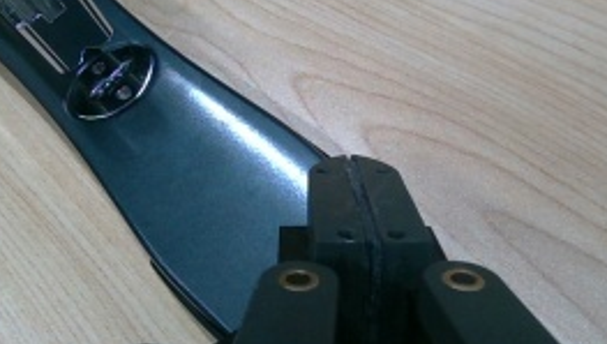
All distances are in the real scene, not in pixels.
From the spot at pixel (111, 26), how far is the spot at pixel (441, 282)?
Looks like 13.2 centimeters.
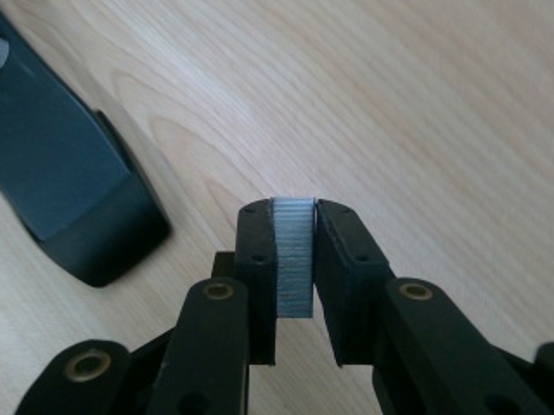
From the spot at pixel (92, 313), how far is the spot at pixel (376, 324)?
Looks like 12.3 centimeters.
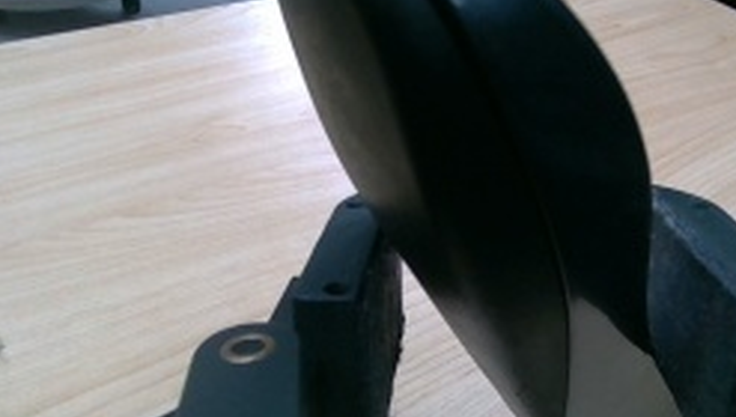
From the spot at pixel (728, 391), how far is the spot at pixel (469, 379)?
Looks like 21.4 centimeters.
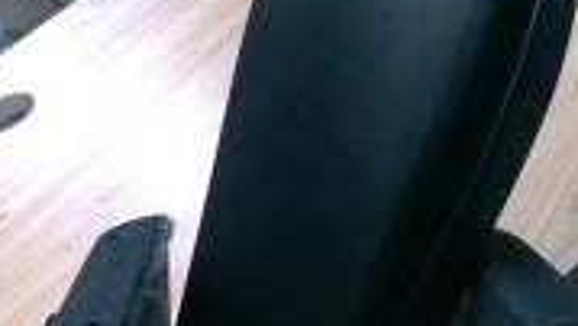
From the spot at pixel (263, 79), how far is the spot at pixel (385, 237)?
Looks like 2.5 centimeters.
